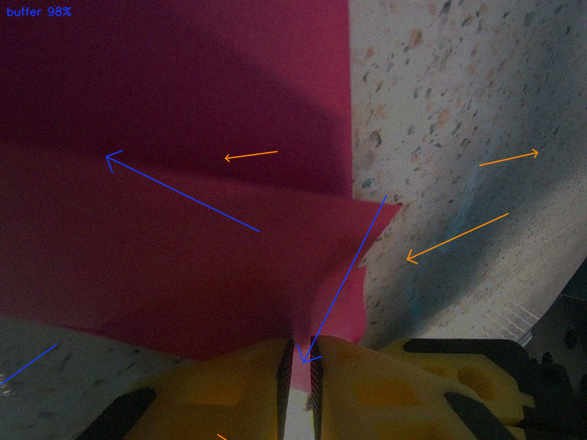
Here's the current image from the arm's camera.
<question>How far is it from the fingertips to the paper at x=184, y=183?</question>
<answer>About 6.0 cm.</answer>
